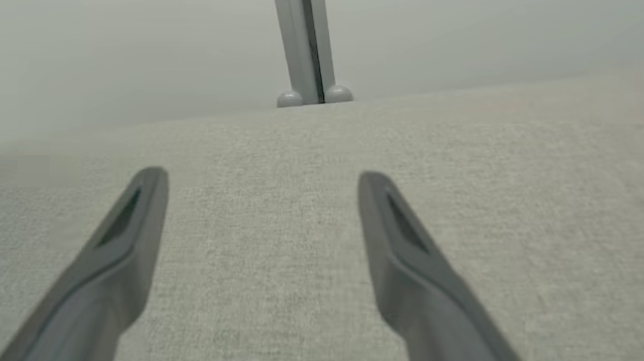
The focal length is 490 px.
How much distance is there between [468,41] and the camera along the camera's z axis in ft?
2.10

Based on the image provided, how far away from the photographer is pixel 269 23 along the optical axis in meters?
0.64

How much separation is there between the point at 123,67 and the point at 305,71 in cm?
27.4

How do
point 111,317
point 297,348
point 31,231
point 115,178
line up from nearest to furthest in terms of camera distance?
1. point 111,317
2. point 297,348
3. point 31,231
4. point 115,178

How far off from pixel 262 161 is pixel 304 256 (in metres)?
0.10

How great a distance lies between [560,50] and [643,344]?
0.54 meters

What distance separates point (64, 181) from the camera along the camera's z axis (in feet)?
1.12

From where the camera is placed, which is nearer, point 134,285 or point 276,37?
point 134,285

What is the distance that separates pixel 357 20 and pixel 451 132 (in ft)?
1.17

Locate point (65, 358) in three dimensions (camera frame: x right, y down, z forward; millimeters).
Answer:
(-35, 24, 63)

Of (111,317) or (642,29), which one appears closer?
(111,317)

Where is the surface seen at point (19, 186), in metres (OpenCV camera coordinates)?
(-0.231, 0.005, 0.347)

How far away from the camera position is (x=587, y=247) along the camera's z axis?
22.9cm

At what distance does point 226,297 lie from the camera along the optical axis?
22.4cm

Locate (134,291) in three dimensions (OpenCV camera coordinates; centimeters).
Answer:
(-3.2, 1.9, 8.0)

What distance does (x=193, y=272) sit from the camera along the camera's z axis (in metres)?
0.24

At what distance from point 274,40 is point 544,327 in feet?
1.79

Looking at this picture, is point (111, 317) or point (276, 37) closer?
point (111, 317)

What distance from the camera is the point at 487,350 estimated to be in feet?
0.23

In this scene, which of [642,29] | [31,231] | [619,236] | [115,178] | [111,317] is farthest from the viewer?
[642,29]

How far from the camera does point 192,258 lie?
0.25 m

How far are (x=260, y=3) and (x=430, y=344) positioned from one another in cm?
62.0

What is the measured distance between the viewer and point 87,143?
40.0cm
